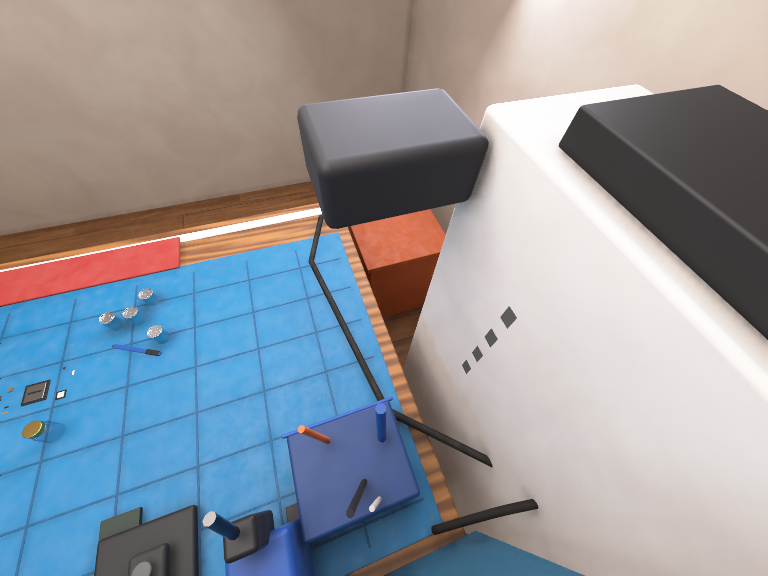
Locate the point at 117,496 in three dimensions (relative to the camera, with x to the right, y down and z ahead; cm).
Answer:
(-70.6, 55.3, 80.7)

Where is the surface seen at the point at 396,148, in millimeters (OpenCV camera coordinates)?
(20, -219, 477)

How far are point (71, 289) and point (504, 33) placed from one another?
2013mm

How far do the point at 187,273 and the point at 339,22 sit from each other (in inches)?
70.77

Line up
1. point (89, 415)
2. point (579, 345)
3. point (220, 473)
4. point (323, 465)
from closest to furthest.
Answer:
point (579, 345), point (323, 465), point (220, 473), point (89, 415)

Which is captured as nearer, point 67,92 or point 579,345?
point 579,345

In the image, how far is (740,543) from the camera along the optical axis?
12.37 inches

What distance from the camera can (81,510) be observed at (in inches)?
31.08

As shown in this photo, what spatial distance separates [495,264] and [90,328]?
4.382 feet

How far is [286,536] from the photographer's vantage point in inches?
24.33

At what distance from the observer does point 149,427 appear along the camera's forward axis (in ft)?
2.948

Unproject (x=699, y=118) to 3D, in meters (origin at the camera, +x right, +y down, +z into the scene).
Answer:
(0.407, -0.219, 0.393)

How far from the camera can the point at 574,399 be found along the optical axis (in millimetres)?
487

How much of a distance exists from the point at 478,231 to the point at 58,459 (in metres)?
1.269

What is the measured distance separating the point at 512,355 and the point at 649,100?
1.495 ft

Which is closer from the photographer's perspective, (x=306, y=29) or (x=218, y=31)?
(x=218, y=31)

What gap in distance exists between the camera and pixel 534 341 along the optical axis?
1.789ft

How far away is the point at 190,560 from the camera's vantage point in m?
0.727

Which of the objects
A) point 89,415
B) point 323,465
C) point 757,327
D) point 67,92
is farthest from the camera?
point 67,92

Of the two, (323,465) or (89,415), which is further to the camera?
(89,415)

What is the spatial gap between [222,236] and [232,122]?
1.295m

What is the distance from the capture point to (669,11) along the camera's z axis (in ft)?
2.585

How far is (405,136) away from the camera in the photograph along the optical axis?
1.629ft
